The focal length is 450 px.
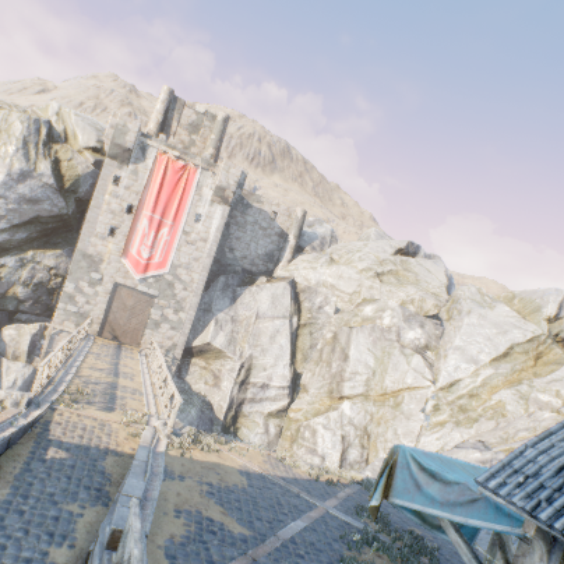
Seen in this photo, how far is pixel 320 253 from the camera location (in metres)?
38.4

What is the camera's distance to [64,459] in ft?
35.3

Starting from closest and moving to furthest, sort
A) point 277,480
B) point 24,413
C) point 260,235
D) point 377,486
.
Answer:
point 377,486 → point 24,413 → point 277,480 → point 260,235

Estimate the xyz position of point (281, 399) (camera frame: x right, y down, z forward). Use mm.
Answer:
(-87, 8338, 30587)

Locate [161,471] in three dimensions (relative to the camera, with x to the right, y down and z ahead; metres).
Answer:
(-3.12, 4.89, 10.90)

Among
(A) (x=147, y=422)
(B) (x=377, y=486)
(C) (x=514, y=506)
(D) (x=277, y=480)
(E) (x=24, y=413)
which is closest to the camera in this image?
(C) (x=514, y=506)

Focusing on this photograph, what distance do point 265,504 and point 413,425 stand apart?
16.3 metres

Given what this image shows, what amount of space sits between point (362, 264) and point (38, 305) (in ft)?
78.8

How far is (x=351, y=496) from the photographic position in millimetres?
14405

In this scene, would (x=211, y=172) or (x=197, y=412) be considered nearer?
(x=197, y=412)

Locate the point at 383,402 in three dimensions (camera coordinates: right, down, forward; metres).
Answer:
(6.17, 7.51, 27.22)

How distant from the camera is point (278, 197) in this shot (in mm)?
78544

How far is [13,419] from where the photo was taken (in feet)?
35.9

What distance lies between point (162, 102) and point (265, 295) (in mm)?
17221

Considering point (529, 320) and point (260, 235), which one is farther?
point (260, 235)

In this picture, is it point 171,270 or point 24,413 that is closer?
point 24,413

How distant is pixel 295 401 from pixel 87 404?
18.6m

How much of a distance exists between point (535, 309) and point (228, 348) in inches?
807

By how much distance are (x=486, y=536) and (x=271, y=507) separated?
7.93m

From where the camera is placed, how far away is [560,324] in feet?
93.9

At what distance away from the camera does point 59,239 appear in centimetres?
3136

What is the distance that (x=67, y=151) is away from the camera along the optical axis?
32.1m

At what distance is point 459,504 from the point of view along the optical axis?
6.83m
